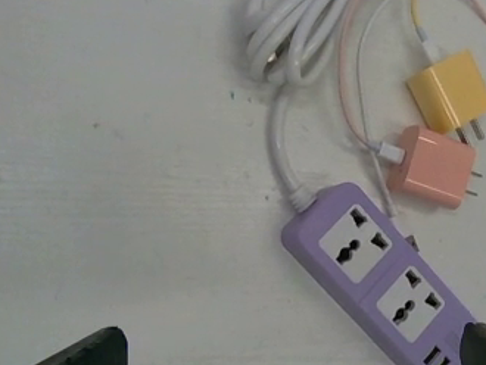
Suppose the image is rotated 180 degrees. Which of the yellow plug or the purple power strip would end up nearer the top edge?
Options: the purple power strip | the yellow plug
the purple power strip
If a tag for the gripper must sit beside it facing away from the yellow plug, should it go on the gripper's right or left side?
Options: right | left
left
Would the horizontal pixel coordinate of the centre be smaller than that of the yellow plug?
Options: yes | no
yes
